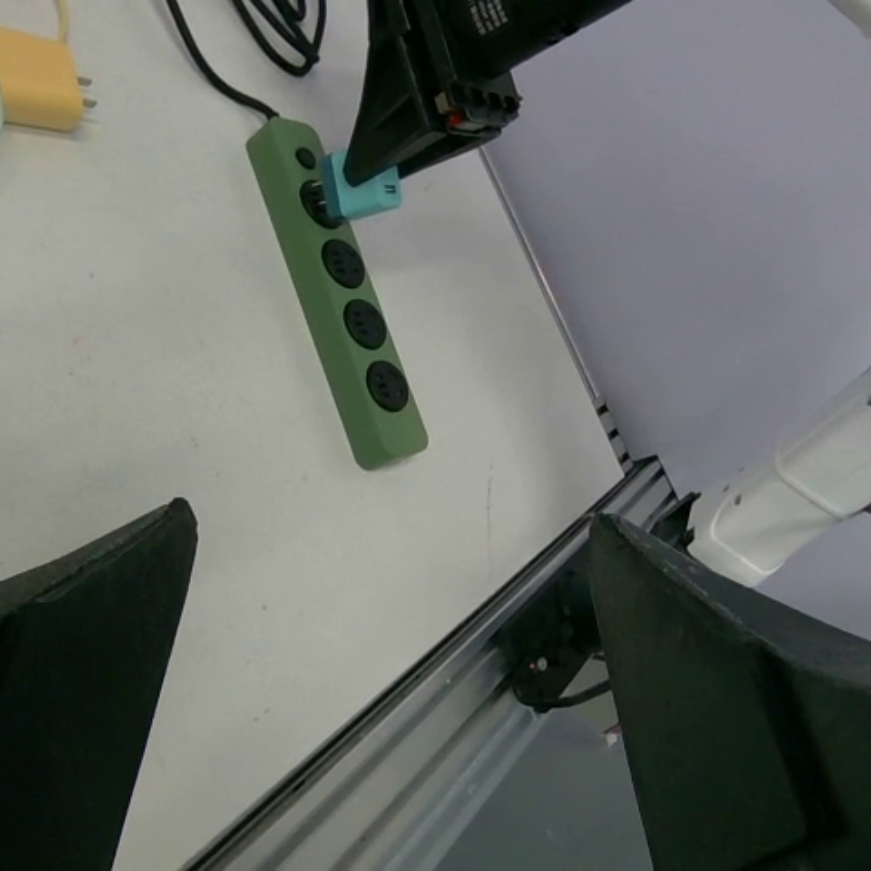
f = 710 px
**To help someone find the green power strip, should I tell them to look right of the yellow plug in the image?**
Yes

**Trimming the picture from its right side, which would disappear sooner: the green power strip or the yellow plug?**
The green power strip

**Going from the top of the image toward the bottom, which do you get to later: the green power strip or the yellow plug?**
The green power strip

